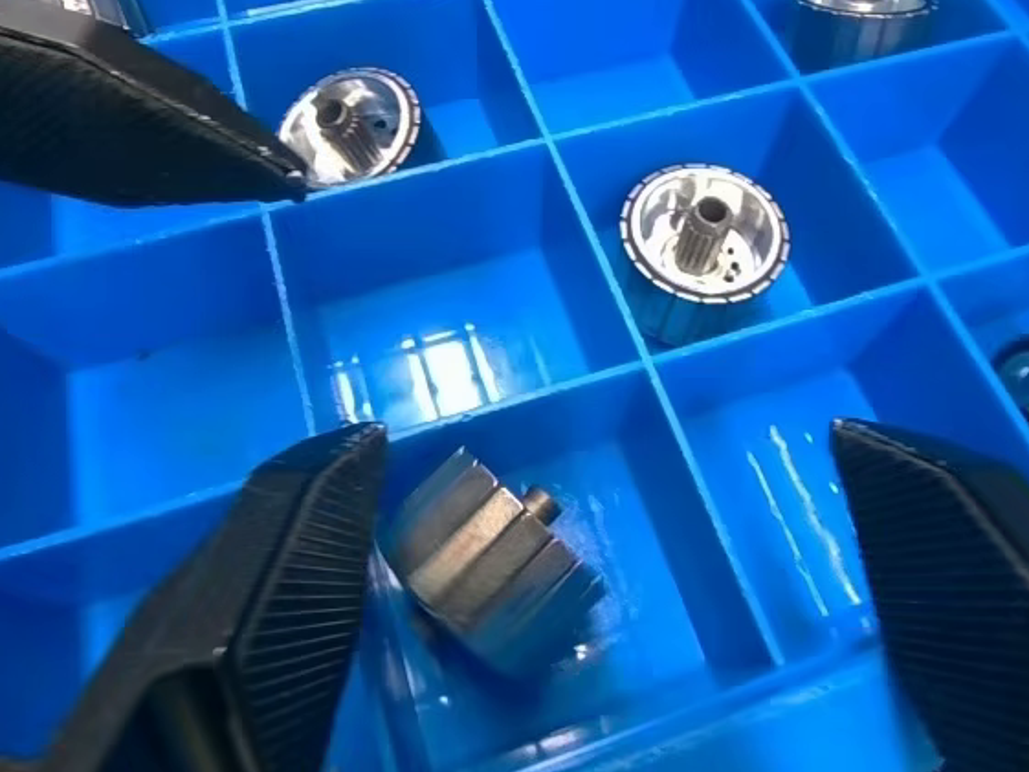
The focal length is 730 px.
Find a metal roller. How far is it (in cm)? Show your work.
Position in the image: (492, 558)
Endpoints: (443, 625), (562, 505)
Size in pixels = √((562 − 443)² + (625 − 505)²) = 169 px
Real size ≈ 2.8 cm
Depth = focal length × real size ÷ size in pixels = 730 × 2.8 ÷ 169 = 12.1 cm
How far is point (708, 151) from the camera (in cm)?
16.5
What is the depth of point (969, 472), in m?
0.078
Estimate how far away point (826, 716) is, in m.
0.094
